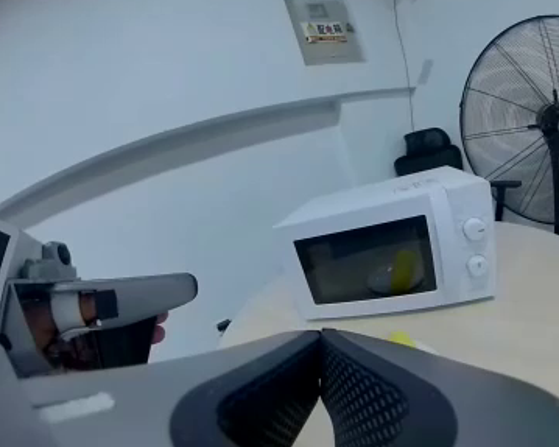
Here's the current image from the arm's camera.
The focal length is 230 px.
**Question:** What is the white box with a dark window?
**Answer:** A microwave oven

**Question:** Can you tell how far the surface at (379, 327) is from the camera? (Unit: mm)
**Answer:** 440 mm

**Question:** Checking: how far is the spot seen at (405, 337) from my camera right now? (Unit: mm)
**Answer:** 354 mm

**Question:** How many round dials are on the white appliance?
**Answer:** There are two round dials.

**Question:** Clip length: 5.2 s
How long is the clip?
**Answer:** 5.2 s

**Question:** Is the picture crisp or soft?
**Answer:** Somewhat soft

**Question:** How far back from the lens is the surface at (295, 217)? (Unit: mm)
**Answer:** 547 mm

